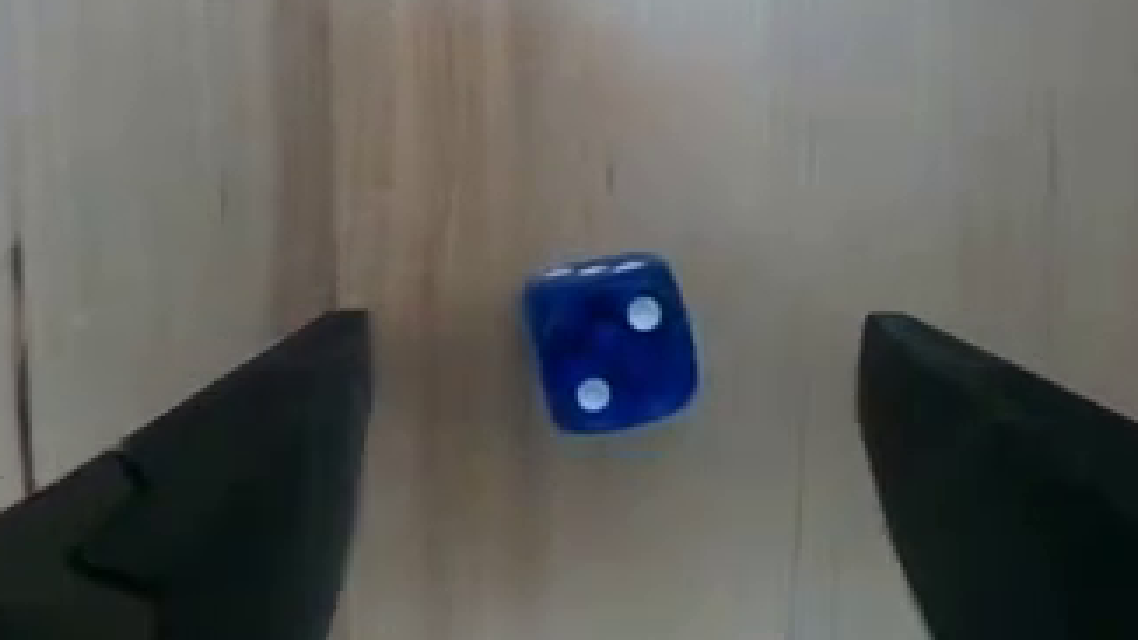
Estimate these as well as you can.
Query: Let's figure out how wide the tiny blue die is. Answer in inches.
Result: 0.6 in.
